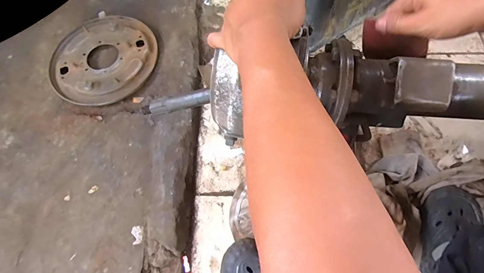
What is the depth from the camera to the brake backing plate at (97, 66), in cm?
77.8
